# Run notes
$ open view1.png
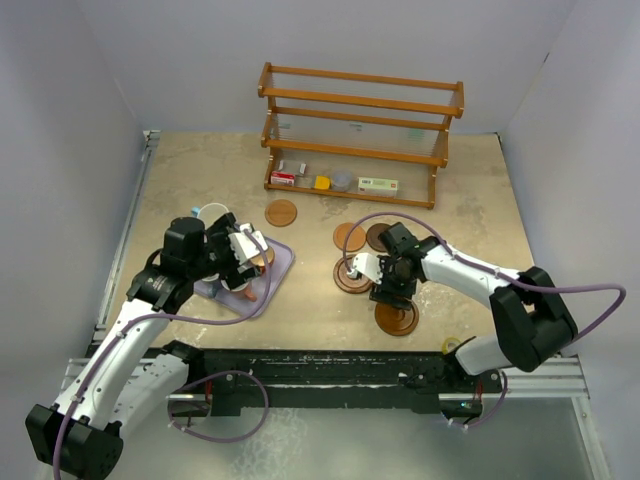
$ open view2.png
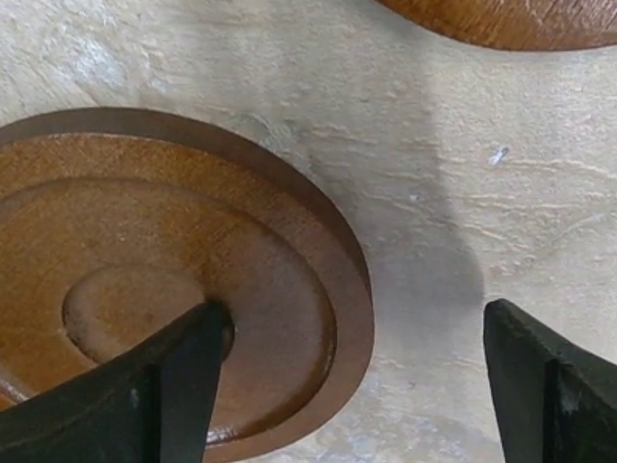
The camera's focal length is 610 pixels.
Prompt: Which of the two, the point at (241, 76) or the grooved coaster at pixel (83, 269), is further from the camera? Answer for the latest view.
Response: the grooved coaster at pixel (83, 269)

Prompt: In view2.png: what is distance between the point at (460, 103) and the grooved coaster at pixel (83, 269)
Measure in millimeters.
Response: approx. 90 mm

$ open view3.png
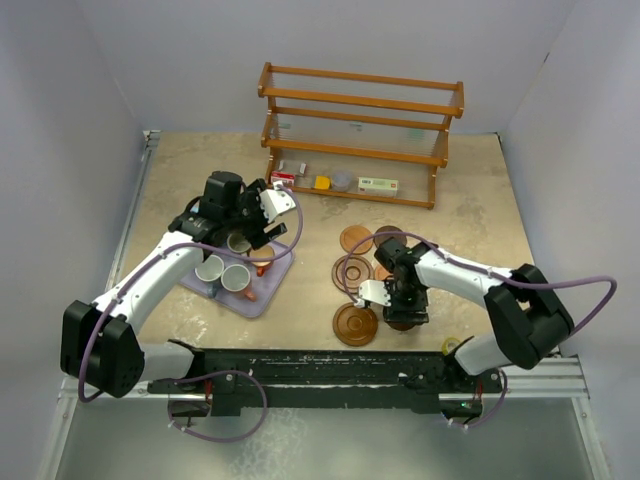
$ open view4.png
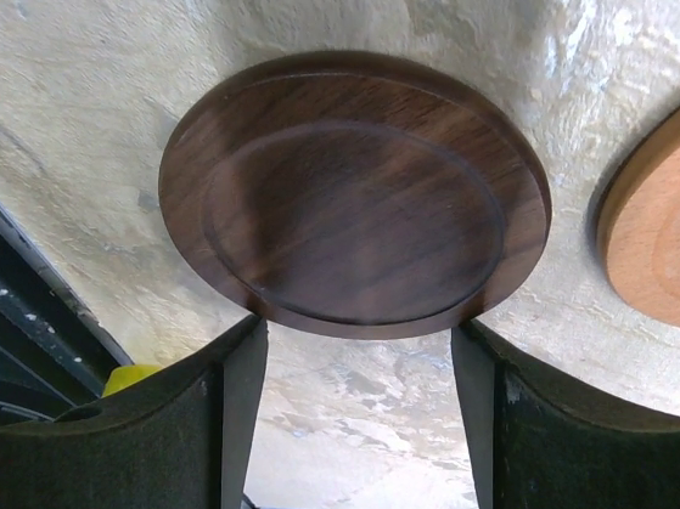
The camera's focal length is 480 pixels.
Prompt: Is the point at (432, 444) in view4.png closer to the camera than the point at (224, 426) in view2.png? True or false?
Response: false

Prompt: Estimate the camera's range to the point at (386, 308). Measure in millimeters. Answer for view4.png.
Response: approx. 129 mm

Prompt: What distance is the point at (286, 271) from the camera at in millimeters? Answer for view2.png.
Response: approx. 138 mm

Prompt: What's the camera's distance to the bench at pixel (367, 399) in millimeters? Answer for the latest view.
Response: approx. 203 mm

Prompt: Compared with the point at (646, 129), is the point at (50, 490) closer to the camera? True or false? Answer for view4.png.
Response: true

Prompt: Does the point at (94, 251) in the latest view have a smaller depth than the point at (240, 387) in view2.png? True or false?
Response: true

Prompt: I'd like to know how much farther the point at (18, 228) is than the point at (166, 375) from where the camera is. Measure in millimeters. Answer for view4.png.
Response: approx. 40 mm

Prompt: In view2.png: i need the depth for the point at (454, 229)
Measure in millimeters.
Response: approx. 140 mm

